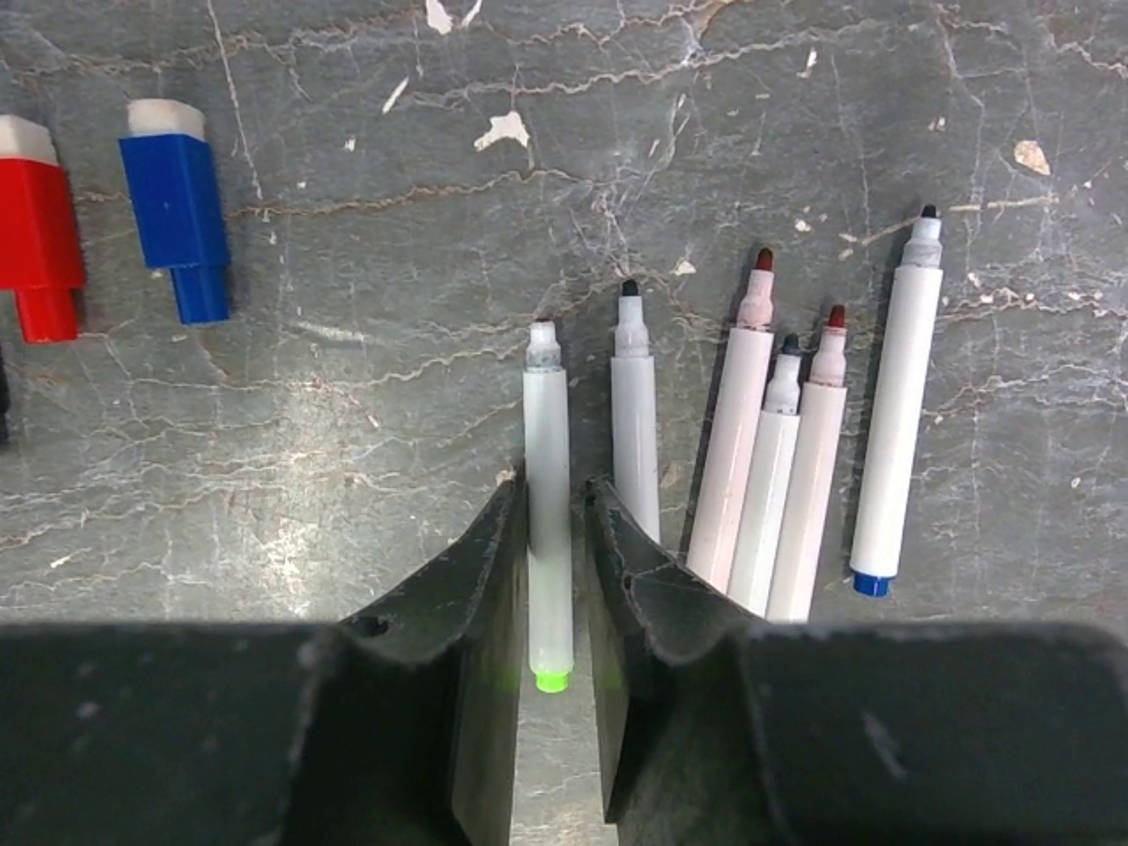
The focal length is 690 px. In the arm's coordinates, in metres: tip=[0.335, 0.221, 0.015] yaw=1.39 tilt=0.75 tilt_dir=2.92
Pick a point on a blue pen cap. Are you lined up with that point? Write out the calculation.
Blue pen cap: pixel (170, 168)
Going straight down, the gripper lands at: (555, 502)
Gap right in the image ≈ -0.071 m
Gap up in the image ≈ 0.067 m
Image right, in the arm's axes = (cos(yaw), sin(yaw)) = (cos(1.39), sin(1.39)) = (0.180, 0.984)
Image up, in the arm's axes = (-sin(yaw), cos(yaw)) = (-0.984, 0.180)
Move = gap right * image right + gap up * image up = -0.071 * (0.180, 0.984) + 0.067 * (-0.984, 0.180) = (-0.079, -0.058) m
Target = tip + move = (0.335, 0.221) + (-0.079, -0.058) = (0.256, 0.163) m
Distance to move = sqrt((-0.079)^2 + (-0.058)^2) = 0.098 m
Lined up (within 0.02 m)? 0.098 >= 0.02, so no
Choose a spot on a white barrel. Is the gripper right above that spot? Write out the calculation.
White barrel: pixel (631, 374)
Going straight down, the gripper lands at: (555, 502)
Gap right in the image ≈ 0.015 m
Gap up in the image ≈ 0.028 m
Image right, in the arm's axes = (cos(yaw), sin(yaw)) = (cos(1.39), sin(1.39)) = (0.180, 0.984)
Image up, in the arm's axes = (-sin(yaw), cos(yaw)) = (-0.984, 0.180)
Move = gap right * image right + gap up * image up = 0.015 * (0.180, 0.984) + 0.028 * (-0.984, 0.180) = (-0.025, 0.020) m
Target = tip + move = (0.335, 0.221) + (-0.025, 0.020) = (0.310, 0.241) m
Distance to move = sqrt((-0.025)^2 + 0.020^2) = 0.032 m
Lined up (within 0.02 m)? 0.032 >= 0.02, so no
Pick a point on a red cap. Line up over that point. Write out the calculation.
Red cap: pixel (41, 256)
Going straight down, the gripper lands at: (555, 502)
Gap right in the image ≈ -0.097 m
Gap up in the image ≈ 0.051 m
Image right, in the arm's axes = (cos(yaw), sin(yaw)) = (cos(1.39), sin(1.39)) = (0.180, 0.984)
Image up, in the arm's axes = (-sin(yaw), cos(yaw)) = (-0.984, 0.180)
Move = gap right * image right + gap up * image up = -0.097 * (0.180, 0.984) + 0.051 * (-0.984, 0.180) = (-0.068, -0.086) m
Target = tip + move = (0.335, 0.221) + (-0.068, -0.086) = (0.267, 0.135) m
Distance to move = sqrt((-0.068)^2 + (-0.086)^2) = 0.110 m
Lined up before the move (within 0.02 m)? 0.110 >= 0.02, so no
